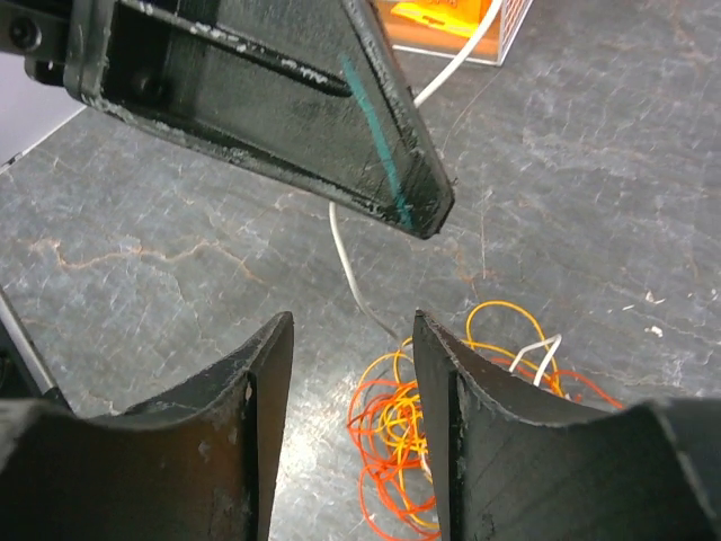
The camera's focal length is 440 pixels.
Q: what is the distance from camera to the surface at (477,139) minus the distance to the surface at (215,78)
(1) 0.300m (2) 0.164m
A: 1
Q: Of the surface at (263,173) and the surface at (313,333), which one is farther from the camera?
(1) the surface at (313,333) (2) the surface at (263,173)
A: 1
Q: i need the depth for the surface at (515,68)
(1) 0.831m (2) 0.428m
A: 2
